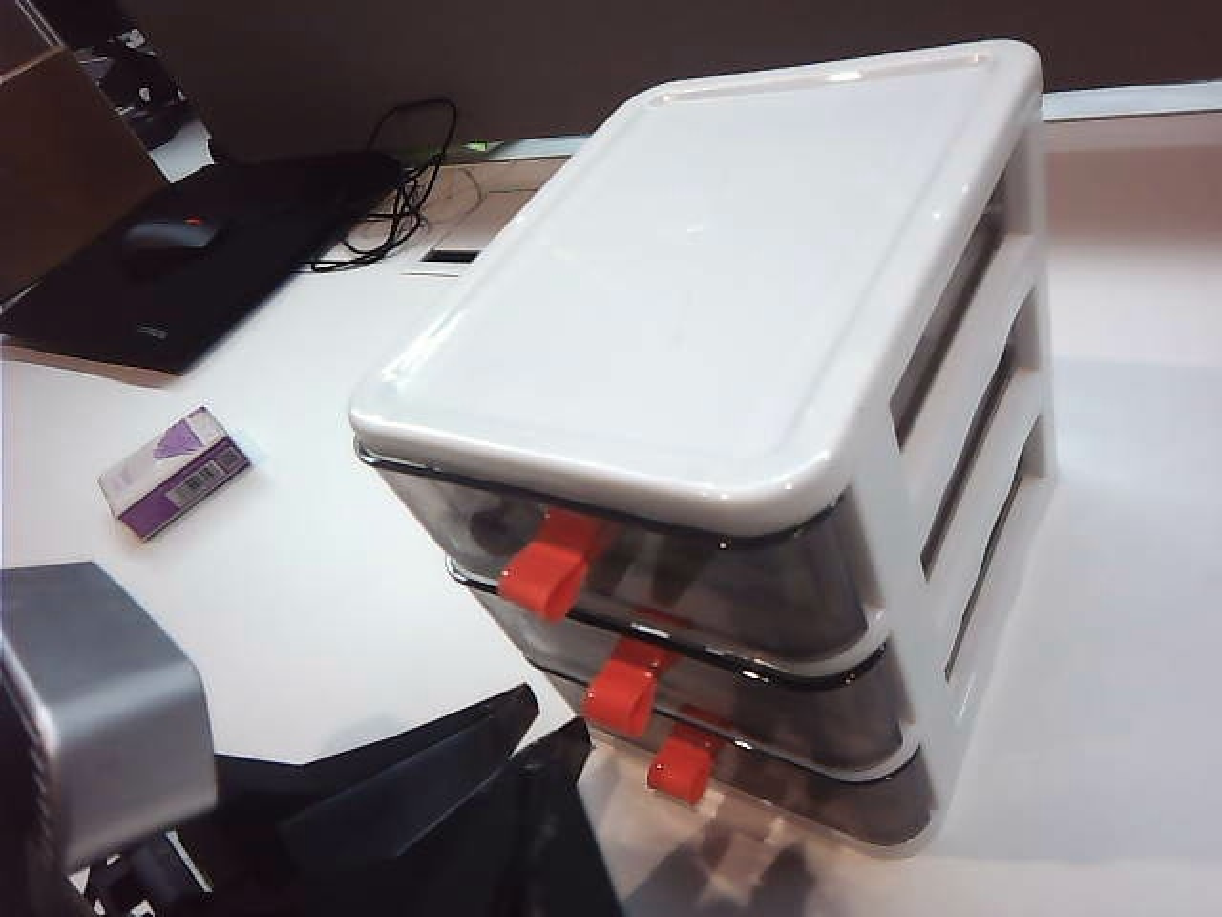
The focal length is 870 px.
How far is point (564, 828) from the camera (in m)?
0.09
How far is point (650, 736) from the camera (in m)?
0.29
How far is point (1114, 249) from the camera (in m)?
0.40
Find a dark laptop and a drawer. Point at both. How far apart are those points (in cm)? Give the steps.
Dark laptop: at (174, 268), depth ≈ 76.8 cm
Drawer: at (764, 383), depth ≈ 17.1 cm
Gap in the image plane ≈ 44.7 cm
Depth gap = 76.8 - 17.1 = 59.7 cm
Total distance = √(gap in the image plane² + depth gap²) = √(44.7² + 59.7²) = 74.6 cm
